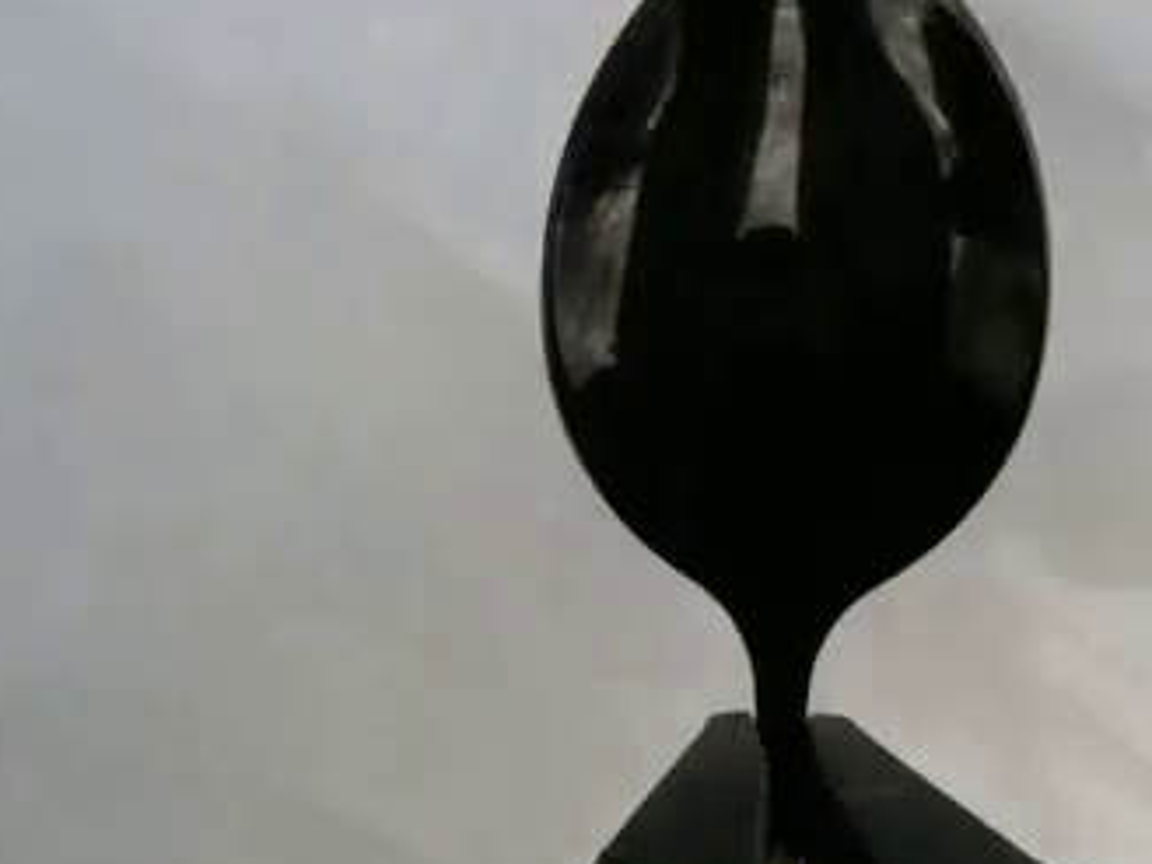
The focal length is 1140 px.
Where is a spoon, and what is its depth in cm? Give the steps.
Location: (796, 299)
Edges: (554, 393), (1031, 393)
Size in pixels = 1031 - 554 = 477 px
Real size ≈ 3.9 cm
Depth = focal length · real size / size in pixels = 1140 · 3.9 / 477 = 9.3 cm
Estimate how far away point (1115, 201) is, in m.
0.171
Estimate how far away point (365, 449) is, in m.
0.199
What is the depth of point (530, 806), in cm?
21.2
